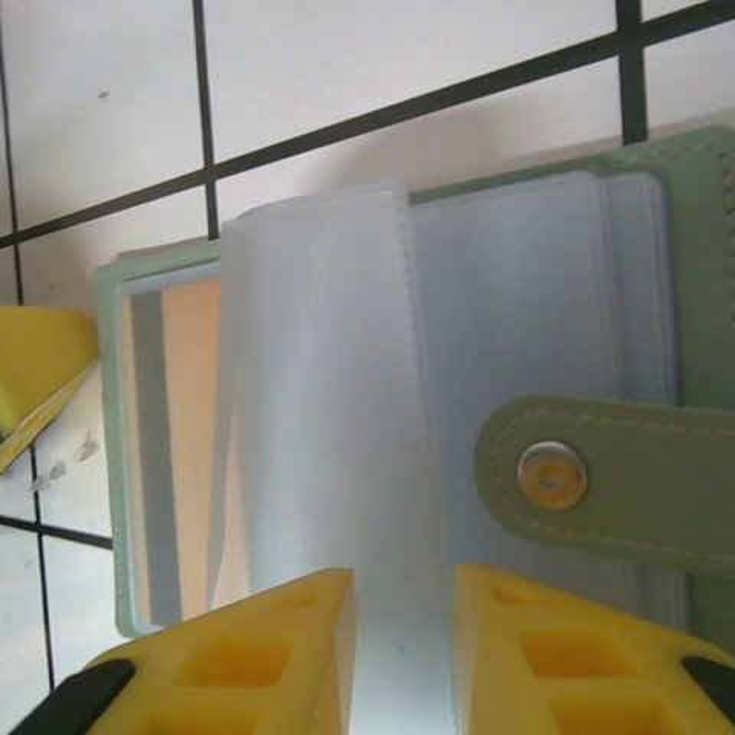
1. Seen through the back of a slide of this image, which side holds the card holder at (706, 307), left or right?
Left
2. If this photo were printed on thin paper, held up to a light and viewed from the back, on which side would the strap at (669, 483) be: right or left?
Left
